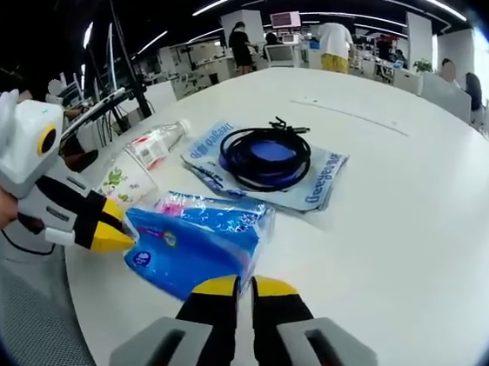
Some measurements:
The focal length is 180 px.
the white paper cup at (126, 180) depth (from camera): 0.196 m
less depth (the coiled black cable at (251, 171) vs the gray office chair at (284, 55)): the coiled black cable
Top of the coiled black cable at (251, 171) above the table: 0.025 m
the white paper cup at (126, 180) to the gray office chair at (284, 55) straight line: 3.001 m
